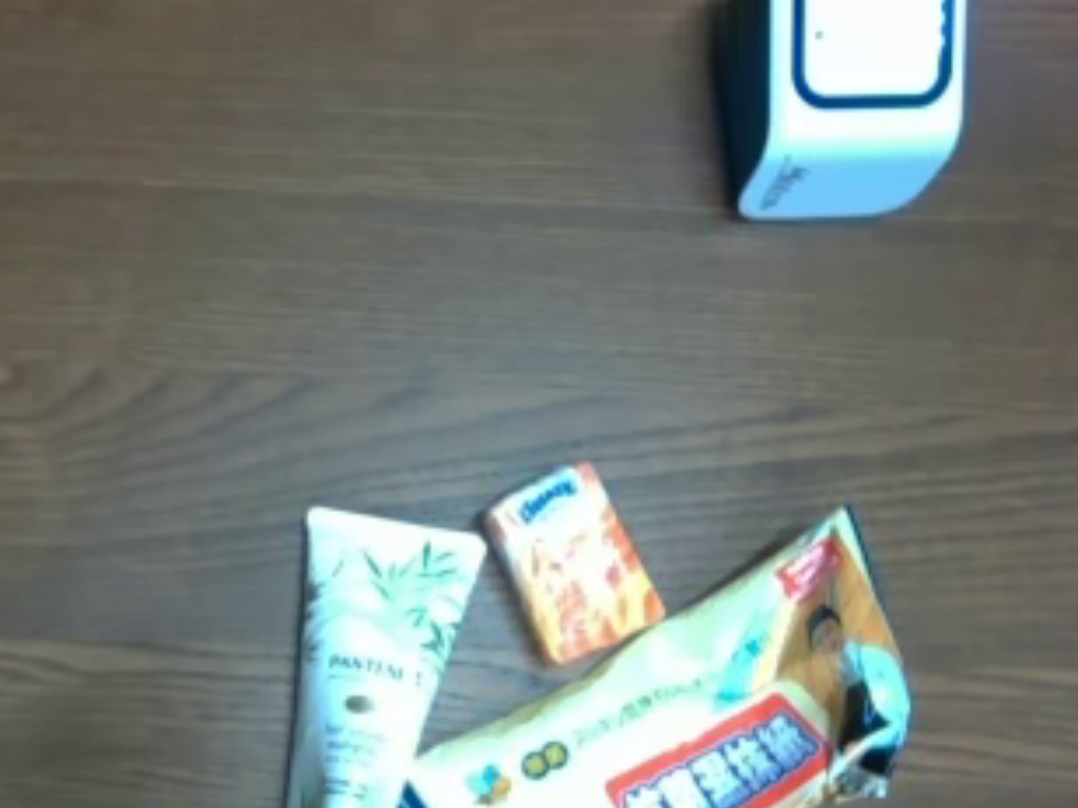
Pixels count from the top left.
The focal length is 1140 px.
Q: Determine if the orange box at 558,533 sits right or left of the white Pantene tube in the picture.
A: right
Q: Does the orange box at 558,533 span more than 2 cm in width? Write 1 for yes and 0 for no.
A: 1
